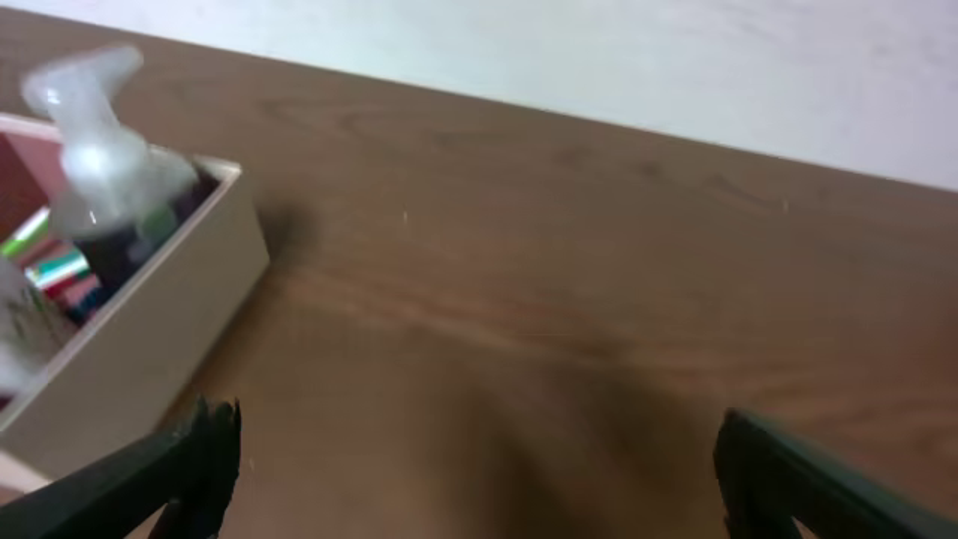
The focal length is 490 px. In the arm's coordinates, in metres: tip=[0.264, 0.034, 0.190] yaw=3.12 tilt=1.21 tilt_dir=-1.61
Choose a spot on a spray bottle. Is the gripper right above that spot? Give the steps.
Spray bottle: at (135, 193)
Spot straight below the gripper: below the picture
Gap right in the picture: about -0.184 m
Gap up in the picture: about 0.170 m
Picture right, in the arm's axes = (cos(yaw), sin(yaw)) = (cos(3.12), sin(3.12)) = (-1.000, 0.022)
Picture up, in the arm's axes = (-sin(yaw), cos(yaw)) = (-0.022, -1.000)
Move = gap right * picture right + gap up * picture up = -0.184 * (-1.000, 0.022) + 0.170 * (-0.022, -1.000) = (0.180, -0.174) m
Goal = tip + move = (0.264, 0.034) + (0.180, -0.174) = (0.444, -0.140) m
Length of the move = sqrt(0.180^2 + (-0.174)^2) = 0.250 m
Lined up (within 0.02 m)? 0.250 >= 0.02, so no
